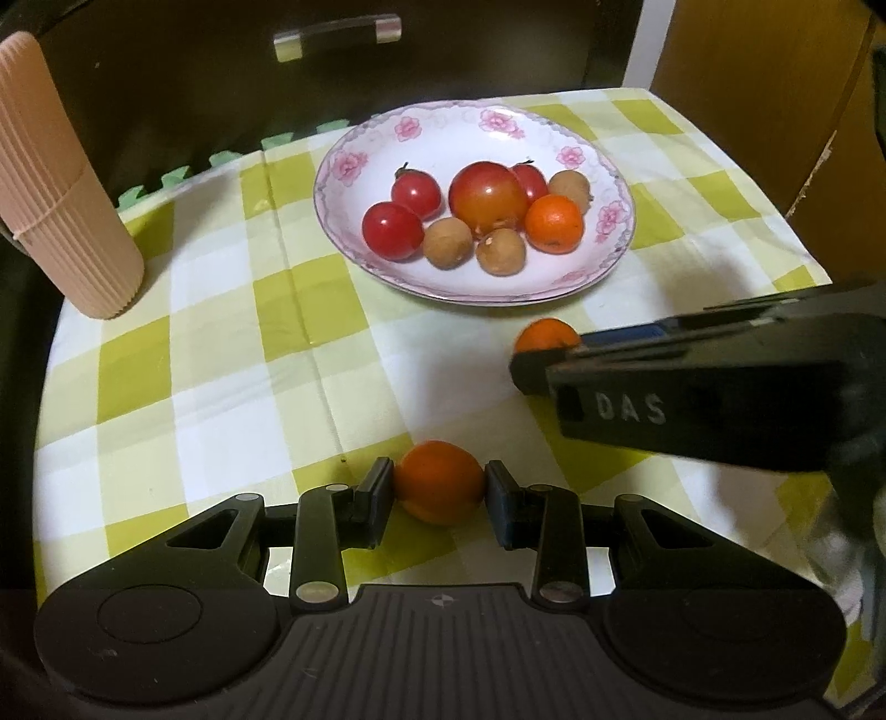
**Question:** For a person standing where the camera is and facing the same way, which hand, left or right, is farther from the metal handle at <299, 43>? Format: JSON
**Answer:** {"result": "right"}

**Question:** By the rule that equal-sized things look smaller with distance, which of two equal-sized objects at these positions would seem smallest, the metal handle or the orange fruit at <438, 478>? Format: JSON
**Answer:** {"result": "the metal handle"}

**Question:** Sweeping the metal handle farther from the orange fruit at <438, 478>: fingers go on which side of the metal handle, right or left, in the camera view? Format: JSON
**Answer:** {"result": "right"}

